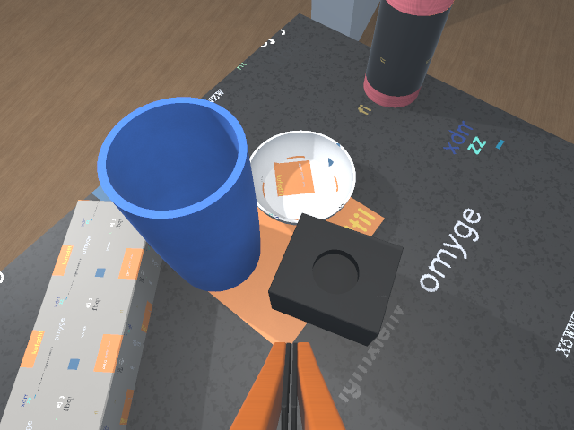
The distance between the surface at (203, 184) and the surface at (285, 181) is 8 cm.
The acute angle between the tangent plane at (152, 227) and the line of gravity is 0°.
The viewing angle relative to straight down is 28°.
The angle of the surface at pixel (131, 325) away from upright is 0°.
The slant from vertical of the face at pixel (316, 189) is 90°.
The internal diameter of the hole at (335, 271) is 3 cm.
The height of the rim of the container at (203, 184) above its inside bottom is 13 cm.
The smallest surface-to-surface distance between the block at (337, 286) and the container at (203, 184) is 2 cm.
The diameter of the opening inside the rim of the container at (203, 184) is 7 cm.
